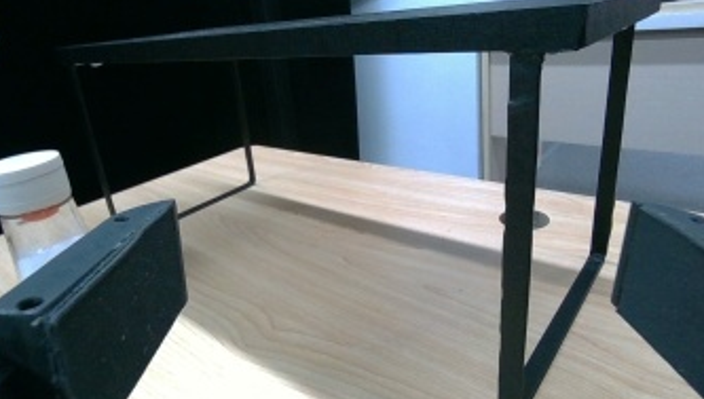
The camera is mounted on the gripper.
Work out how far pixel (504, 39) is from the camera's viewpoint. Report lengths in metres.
around 0.168 meters
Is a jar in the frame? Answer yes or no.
yes
